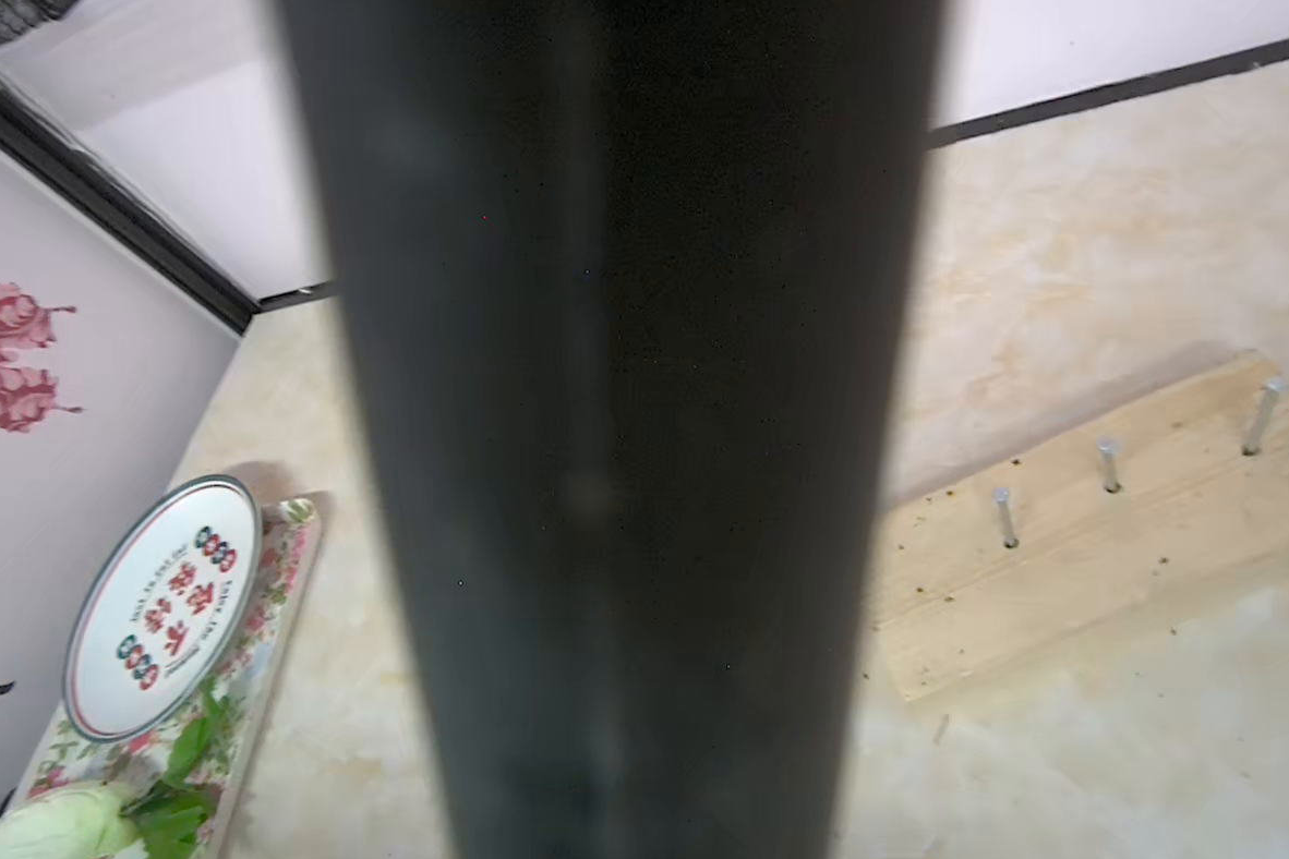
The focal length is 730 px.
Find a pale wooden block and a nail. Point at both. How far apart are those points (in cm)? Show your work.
Pale wooden block: at (972, 605), depth ≈ 32.8 cm
Nail: at (1277, 387), depth ≈ 31.6 cm
Offset in the image plane ≈ 15.6 cm
Depth offset = 32.8 − 31.6 = 1.2 cm
Straight-line distance = √(offset in the image plane² + depth offset²) = √(15.6² + 1.2²) = 15.6 cm
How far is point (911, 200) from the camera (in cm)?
7.3
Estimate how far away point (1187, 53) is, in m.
0.50
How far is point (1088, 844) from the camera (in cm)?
29.9
